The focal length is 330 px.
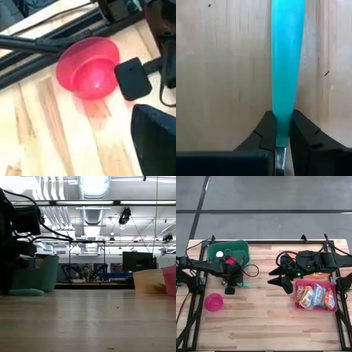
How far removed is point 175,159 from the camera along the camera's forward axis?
0.285 feet

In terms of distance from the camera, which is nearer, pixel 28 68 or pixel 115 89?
pixel 115 89

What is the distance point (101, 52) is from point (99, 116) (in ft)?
0.404

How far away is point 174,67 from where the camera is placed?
1.367ft

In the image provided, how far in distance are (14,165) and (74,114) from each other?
137 millimetres

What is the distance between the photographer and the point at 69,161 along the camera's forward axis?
53.8 centimetres

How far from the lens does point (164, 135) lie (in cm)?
9.1

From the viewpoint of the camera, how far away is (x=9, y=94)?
0.677 m

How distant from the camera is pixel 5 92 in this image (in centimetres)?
68.5

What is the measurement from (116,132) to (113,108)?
1.73 inches

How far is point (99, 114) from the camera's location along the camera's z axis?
0.567 meters

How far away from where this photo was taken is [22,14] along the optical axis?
184.6 centimetres

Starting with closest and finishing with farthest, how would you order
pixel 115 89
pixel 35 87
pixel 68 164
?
1. pixel 68 164
2. pixel 115 89
3. pixel 35 87

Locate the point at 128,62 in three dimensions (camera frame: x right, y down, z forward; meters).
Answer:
(0.056, -0.037, 0.485)

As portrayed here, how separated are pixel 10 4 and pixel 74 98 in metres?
1.343

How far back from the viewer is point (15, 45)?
0.615 meters

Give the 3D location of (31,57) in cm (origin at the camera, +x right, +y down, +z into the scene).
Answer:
(-12.1, -6.6, 69.7)

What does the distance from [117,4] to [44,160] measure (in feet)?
1.007

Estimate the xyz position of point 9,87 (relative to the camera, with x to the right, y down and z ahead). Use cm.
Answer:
(-16.8, -0.1, 68.9)

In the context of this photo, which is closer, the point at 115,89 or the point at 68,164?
the point at 68,164

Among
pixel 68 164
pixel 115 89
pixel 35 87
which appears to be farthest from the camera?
pixel 35 87

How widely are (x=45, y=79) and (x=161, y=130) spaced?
579 millimetres

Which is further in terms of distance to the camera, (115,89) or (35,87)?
(35,87)
